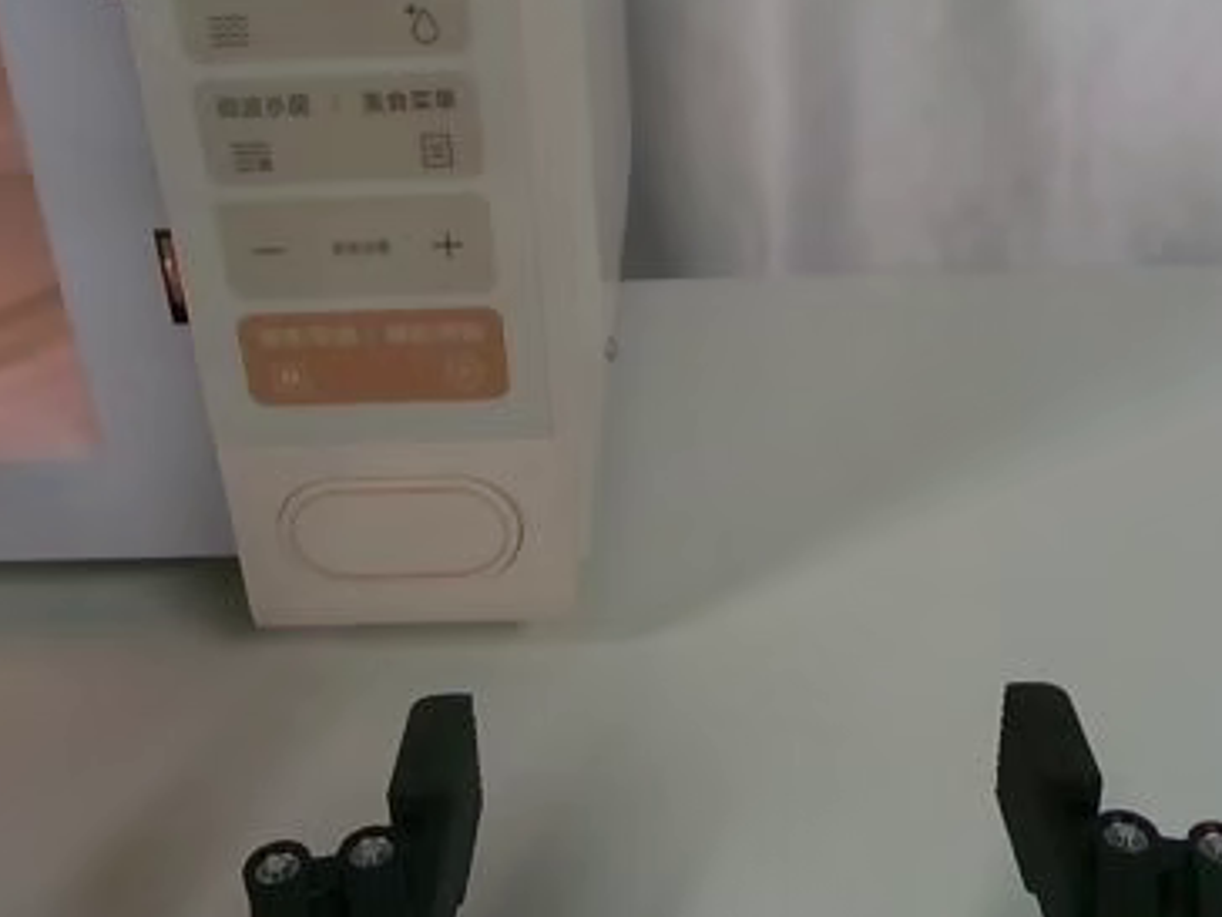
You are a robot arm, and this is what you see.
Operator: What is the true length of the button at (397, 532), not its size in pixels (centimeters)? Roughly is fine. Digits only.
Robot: 6
